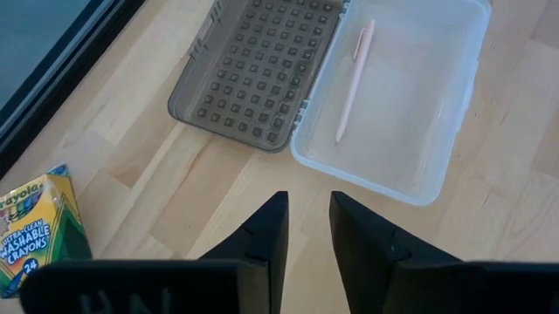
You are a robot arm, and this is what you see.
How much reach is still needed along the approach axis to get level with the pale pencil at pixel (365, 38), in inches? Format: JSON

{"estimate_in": 9.6}

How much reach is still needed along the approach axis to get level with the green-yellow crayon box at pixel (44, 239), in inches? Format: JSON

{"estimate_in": 5.1}

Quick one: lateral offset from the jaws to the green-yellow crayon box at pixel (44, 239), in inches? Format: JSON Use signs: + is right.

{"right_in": -9.4}

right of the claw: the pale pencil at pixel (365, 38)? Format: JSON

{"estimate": true}

